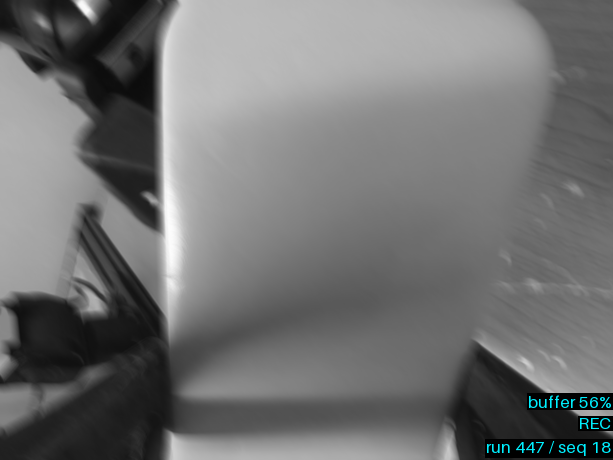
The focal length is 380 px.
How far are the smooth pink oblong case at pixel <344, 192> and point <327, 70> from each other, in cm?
Looks like 2.1 centimetres.
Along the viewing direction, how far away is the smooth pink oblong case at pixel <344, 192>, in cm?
Roughly 6.8 centimetres from the viewpoint.
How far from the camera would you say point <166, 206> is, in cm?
Depth: 7.1 centimetres.
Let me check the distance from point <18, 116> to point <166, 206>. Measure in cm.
Around 63.2 centimetres, point to point.
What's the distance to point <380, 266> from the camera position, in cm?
I'd estimate 7.3 centimetres.
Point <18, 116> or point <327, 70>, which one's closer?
Point <327, 70> is closest.
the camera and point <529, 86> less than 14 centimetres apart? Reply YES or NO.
YES
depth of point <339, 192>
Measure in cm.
Looks like 6.8 centimetres.
